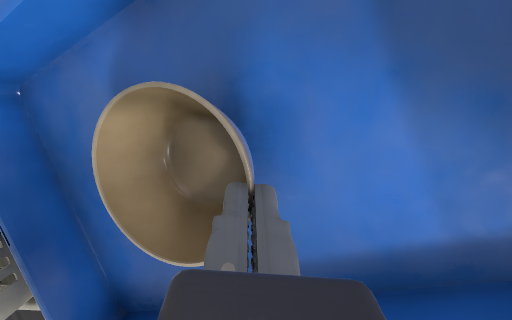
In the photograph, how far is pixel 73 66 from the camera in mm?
288

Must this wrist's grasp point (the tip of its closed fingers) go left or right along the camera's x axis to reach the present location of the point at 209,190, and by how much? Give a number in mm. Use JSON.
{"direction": "left", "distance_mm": 30}

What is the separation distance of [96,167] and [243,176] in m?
0.093

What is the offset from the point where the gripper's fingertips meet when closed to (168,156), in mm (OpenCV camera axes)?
(-61, -23, 61)

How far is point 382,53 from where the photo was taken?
19.0cm

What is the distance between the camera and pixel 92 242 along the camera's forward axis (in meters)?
0.346

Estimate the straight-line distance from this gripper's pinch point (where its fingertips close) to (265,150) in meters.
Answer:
0.075

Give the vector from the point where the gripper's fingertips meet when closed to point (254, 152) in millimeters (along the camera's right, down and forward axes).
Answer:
(2, -26, 73)

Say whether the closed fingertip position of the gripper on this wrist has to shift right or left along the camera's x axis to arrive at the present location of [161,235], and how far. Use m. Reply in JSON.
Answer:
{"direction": "left", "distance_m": 0.059}

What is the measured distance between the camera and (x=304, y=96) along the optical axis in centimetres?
21.5

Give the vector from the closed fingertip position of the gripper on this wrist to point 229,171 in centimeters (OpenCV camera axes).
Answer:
(-1.5, -1.2, 4.7)

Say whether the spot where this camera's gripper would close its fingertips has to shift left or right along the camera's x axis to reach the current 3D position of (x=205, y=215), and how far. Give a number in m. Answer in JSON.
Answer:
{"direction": "left", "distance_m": 0.032}

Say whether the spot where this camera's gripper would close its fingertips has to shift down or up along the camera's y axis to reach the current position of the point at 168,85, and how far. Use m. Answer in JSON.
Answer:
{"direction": "up", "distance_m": 0.058}

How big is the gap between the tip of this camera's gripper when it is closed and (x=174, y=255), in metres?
0.068

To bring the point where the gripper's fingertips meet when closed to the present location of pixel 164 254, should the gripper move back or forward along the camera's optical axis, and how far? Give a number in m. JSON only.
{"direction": "forward", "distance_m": 0.029}

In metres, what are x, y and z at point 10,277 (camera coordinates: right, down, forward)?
(-0.344, 0.165, 0.437)

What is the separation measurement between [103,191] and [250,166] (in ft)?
0.347

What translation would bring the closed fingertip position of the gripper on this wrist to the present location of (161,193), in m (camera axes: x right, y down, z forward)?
(-0.065, 0.004, 0.057)

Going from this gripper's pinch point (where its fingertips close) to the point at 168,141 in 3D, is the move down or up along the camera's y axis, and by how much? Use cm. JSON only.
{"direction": "up", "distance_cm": 3.3}

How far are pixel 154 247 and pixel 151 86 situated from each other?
4.01 inches
